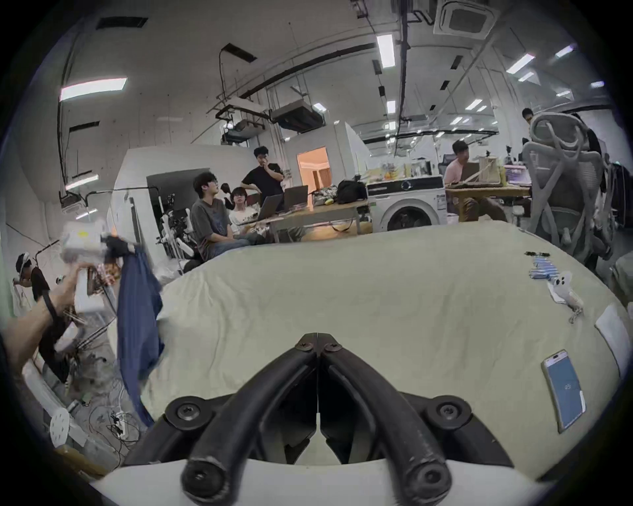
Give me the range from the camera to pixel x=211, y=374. About 29 centimetres.
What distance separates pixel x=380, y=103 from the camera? About 566 centimetres from the camera.
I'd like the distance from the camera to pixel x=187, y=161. I'd estimate 372 centimetres.
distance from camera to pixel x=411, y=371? Its depth is about 23 centimetres.
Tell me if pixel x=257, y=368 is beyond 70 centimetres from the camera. No
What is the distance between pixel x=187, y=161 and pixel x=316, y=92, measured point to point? 557 centimetres
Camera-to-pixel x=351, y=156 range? Maybe 558 centimetres.
